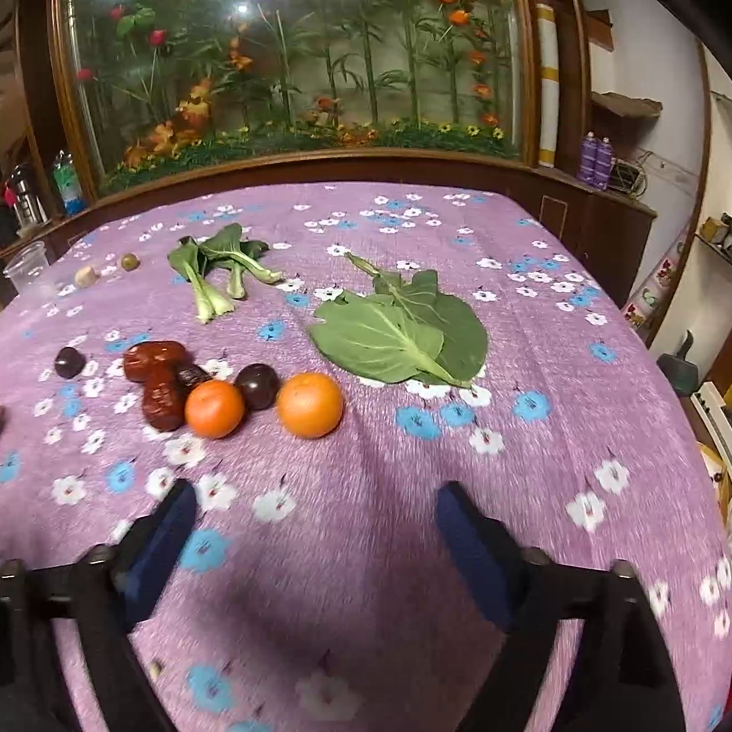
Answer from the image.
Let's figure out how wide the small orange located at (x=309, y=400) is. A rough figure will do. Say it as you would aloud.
Three centimetres.
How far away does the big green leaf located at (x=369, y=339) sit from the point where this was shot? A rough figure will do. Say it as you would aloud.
Twenty-two centimetres.
